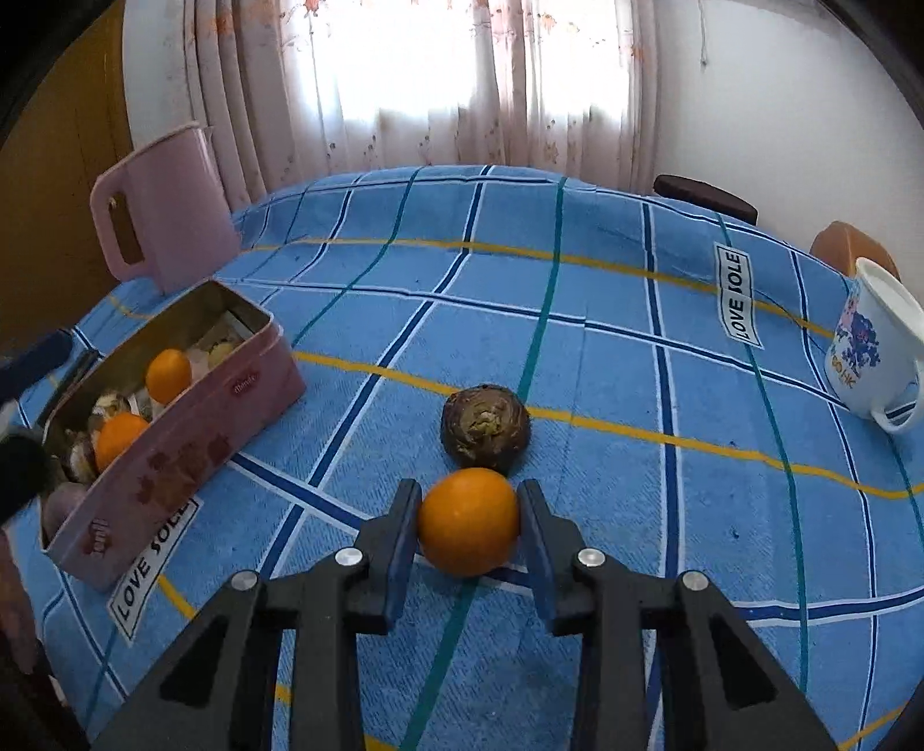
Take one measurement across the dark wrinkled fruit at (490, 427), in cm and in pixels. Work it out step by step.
Physical span ~ 3.7 cm
Endpoints: (441, 419), (530, 435)
Span in the image = sqrt((530 - 441)**2 + (435 - 419)**2) = 90 px
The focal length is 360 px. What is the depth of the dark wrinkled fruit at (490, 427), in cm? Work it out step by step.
Distance from the camera = focal length * physical span / span in the image = 360 * 3.7 / 90 = 14.8 cm
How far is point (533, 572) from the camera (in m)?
0.086
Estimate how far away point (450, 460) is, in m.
0.152
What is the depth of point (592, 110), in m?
1.297
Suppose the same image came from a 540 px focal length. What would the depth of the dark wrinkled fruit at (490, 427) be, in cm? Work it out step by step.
Distance from the camera = focal length * physical span / span in the image = 540 * 3.7 / 90 = 22.2 cm
